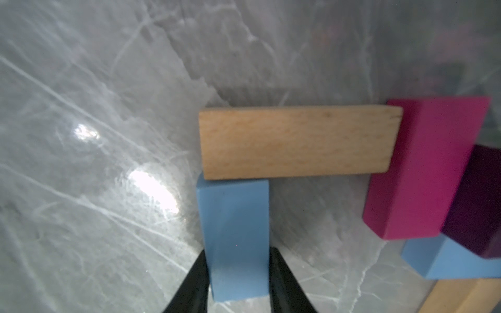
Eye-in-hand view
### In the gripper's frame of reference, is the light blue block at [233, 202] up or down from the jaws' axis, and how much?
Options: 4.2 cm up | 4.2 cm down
4.2 cm up

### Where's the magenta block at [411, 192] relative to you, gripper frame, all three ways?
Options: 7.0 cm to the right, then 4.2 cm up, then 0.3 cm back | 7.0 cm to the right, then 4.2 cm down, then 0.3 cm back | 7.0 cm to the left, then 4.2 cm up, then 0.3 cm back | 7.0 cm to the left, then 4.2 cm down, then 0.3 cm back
7.0 cm to the right, then 4.2 cm up, then 0.3 cm back

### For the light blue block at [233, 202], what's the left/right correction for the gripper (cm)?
0.4 cm to the left

